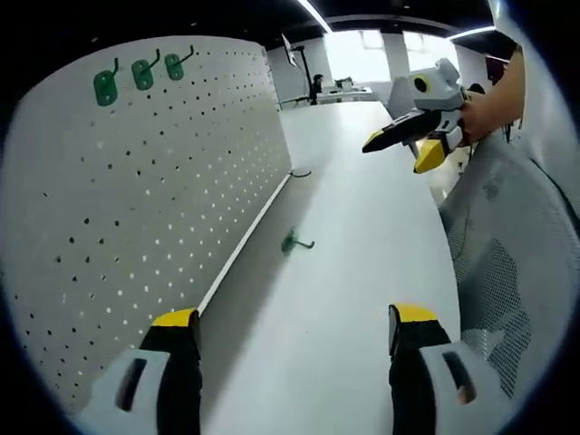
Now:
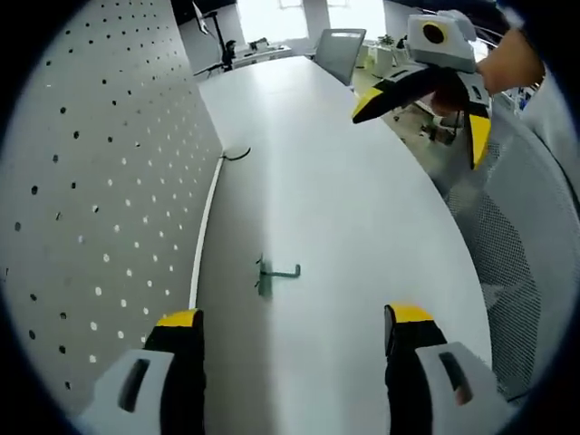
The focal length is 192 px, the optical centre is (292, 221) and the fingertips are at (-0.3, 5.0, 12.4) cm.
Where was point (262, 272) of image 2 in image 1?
[289, 238]
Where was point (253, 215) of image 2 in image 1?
[297, 211]
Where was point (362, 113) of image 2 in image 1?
[371, 146]
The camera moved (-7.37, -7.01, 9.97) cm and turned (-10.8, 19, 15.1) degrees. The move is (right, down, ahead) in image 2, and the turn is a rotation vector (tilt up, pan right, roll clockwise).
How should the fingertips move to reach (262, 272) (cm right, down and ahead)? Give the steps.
Same point in image 1: (289, 238)
Lens distortion: small
Corrected for the turn = (289, 238) rotated by (10.8, -19, -15.1) degrees = (223, 211)
Disparity in y = 211 - 272 = -61 px
Pixels from centre = 211 - 221 = -10 px
Depth = (focal length · move down - pixels from centre · move ahead) / disparity = (192 · (-7.01) - (-10) · 9.97) / (-61) = (-1345.92 - (-99.7)) / (-61) = -1246.22 / (-61) = 20.4 cm
Right of the camera ≈ -3.3 cm
Down from the camera ≈ 5.6 cm
Offset = (right, down, depth) - fingertips = (-3.3, 5.6, 20.4) - (-0.3, 5.0, 12.4) = (-3.0, 0.6, 8.0) cm
Is that point where the fingertips would close? no
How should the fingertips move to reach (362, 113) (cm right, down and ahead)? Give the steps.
Same point in image 1: (371, 146)
Lens distortion: large, but it has little effect on this depth
Corrected for the turn = (371, 146) rotated by (10.8, -19, -15.1) degrees = (281, 96)
Disparity in x = 281 - 362 = -81 px
Pixels from centre = 281 - 292 = -11 px
Depth = (focal length · move right - pixels from centre · move ahead) / disparity = (192 · (-7.37) - (-11) · 9.97) / (-81) = (-1415.04 - (-109.67)) / (-81) = -1305.37 / (-81) = 16.1 cm
Right of the camera ≈ 7.1 cm
Down from the camera ≈ -10.7 cm
Offset = (right, down, depth) - fingertips = (7.1, -10.7, 16.1) - (-0.3, 5.0, 12.4) = (7.4, -15.7, 3.7) cm
Is that point where the fingertips would close? no
